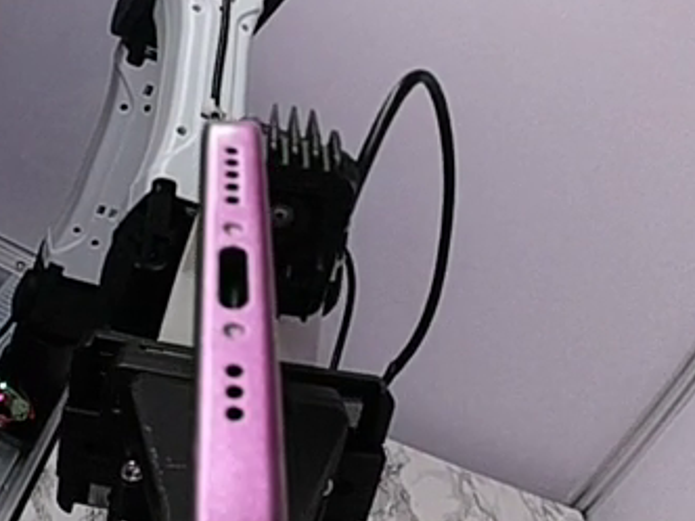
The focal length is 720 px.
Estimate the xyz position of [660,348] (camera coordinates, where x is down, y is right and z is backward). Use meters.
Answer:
(0.127, 0.441, -0.951)

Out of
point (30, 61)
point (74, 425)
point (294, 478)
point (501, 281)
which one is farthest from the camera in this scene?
point (501, 281)

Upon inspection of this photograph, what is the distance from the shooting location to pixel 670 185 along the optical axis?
858 mm

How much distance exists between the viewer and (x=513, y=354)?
92.8 cm

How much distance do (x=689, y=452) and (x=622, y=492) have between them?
0.13 meters

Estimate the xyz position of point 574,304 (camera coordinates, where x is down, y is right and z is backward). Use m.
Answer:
(0.059, 0.295, -0.909)

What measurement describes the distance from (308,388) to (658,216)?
77.8cm

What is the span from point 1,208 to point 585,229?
71.5cm

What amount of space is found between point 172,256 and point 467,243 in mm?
579

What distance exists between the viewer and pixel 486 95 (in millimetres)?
794

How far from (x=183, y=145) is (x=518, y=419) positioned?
0.74 metres

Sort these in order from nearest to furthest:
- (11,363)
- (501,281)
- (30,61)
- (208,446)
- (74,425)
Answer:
(208,446) → (74,425) → (11,363) → (30,61) → (501,281)

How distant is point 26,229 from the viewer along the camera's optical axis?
2.654 feet

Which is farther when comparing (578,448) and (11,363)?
(578,448)

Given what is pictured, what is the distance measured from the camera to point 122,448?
21.3 cm

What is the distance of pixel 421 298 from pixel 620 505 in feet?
1.46

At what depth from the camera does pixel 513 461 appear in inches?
39.33

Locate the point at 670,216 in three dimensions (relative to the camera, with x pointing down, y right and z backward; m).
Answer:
(-0.049, 0.421, -0.875)

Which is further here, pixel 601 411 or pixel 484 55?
pixel 601 411

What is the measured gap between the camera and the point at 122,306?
0.33 metres

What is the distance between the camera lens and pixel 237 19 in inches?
16.72

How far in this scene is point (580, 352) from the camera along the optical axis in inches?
36.91

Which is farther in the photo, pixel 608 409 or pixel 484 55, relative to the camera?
pixel 608 409
